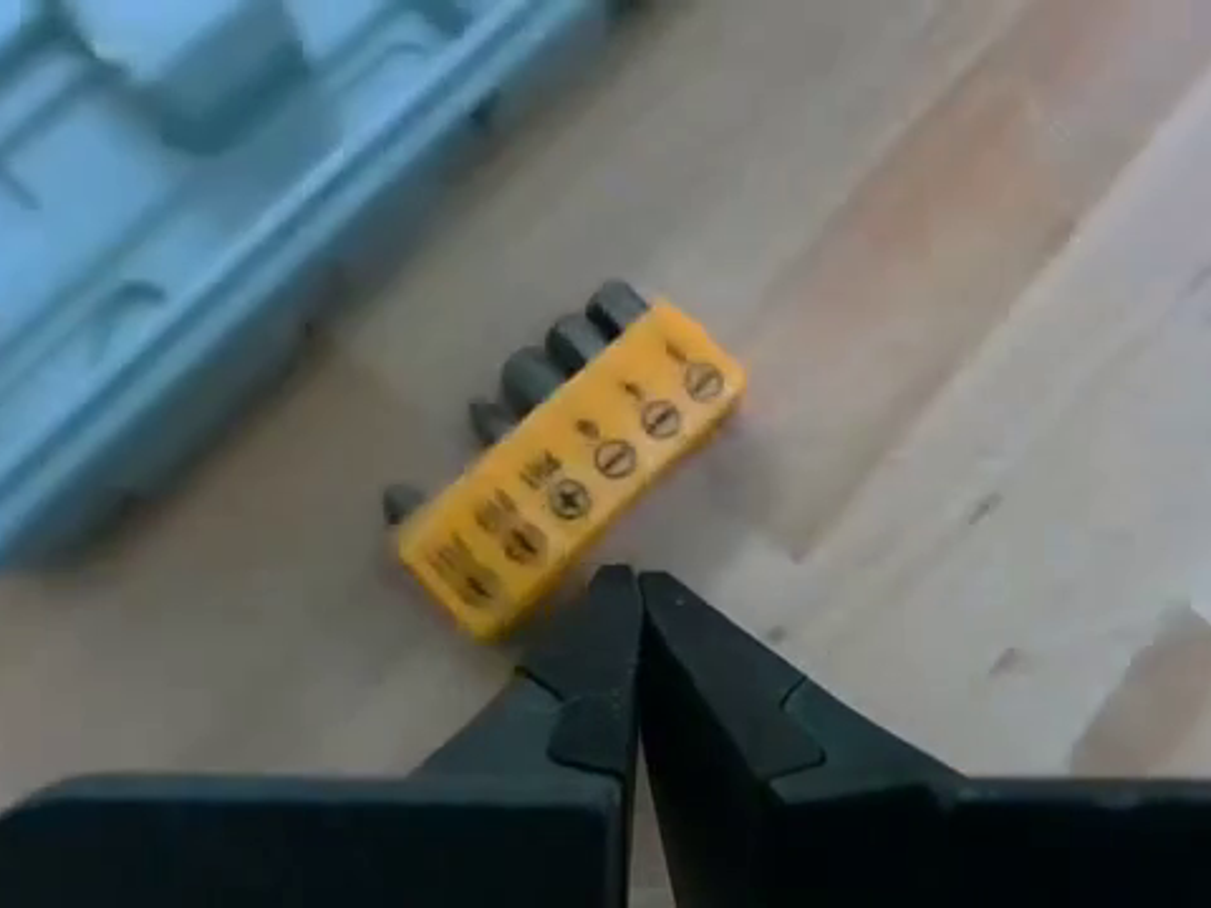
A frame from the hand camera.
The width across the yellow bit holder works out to 1.7 centimeters.
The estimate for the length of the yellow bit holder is 5.0 centimeters.
